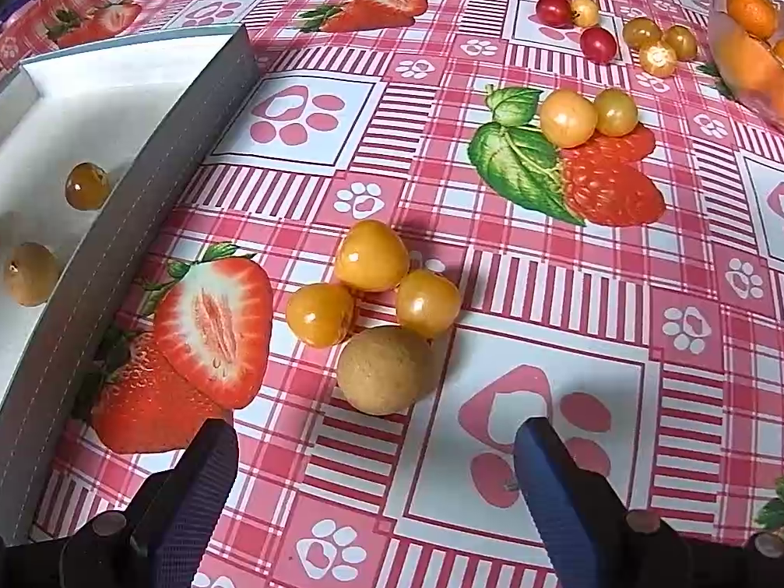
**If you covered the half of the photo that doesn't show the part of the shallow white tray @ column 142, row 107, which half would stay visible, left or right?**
left

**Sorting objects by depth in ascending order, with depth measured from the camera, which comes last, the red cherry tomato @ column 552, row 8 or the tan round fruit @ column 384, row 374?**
the red cherry tomato

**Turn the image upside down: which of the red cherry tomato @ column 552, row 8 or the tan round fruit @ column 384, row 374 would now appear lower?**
the red cherry tomato

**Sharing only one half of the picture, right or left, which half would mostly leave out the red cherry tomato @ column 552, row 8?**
left

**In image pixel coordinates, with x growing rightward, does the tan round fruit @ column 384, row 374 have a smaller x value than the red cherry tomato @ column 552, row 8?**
yes

